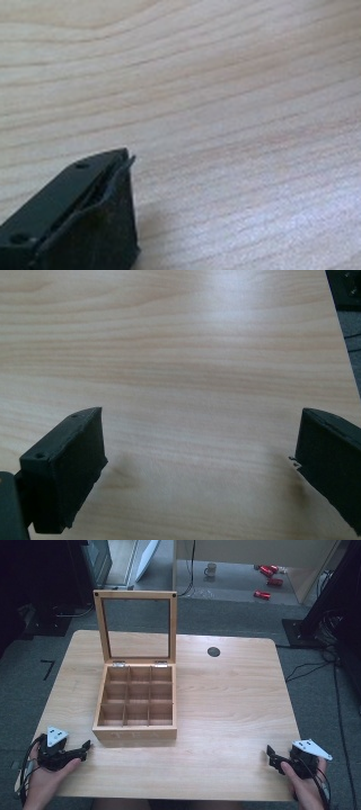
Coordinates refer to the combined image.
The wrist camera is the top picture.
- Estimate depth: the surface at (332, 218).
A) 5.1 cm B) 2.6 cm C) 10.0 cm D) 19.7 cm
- C) 10.0 cm
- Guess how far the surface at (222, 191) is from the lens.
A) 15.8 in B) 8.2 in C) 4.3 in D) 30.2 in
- C) 4.3 in
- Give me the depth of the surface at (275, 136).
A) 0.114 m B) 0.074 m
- A) 0.114 m
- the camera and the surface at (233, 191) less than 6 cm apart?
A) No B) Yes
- A) No
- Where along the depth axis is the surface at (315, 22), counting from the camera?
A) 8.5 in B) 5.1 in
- B) 5.1 in
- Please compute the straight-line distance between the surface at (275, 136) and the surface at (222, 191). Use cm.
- 2.0 cm
